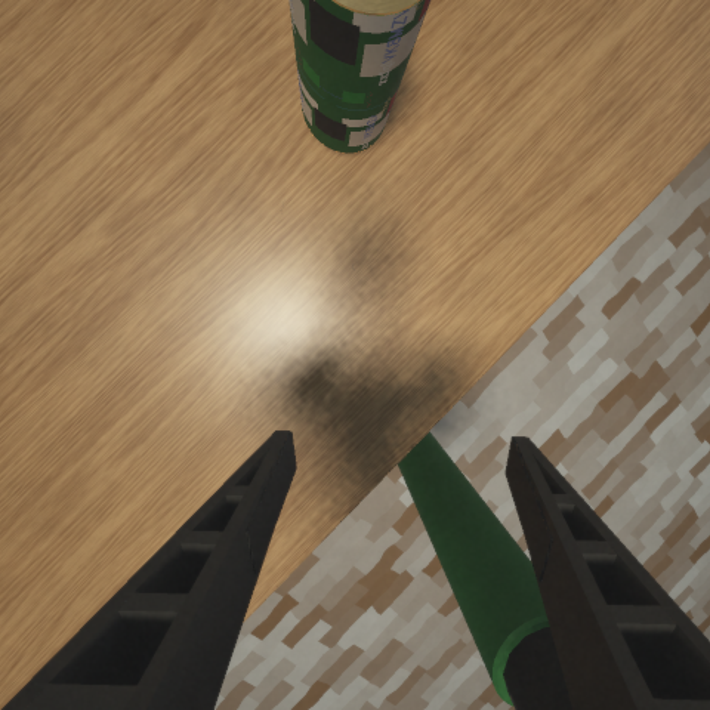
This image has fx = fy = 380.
With depth held fixed, what translation aligns the gripper with the can?
Answer:
0.020m left and 0.120m up
What is the lateral distance, with direction, from the gripper tips to the point at (608, 55)?
Answer:
0.144m right
How far forward until the jaws are level with the can?
Answer:
0.086m
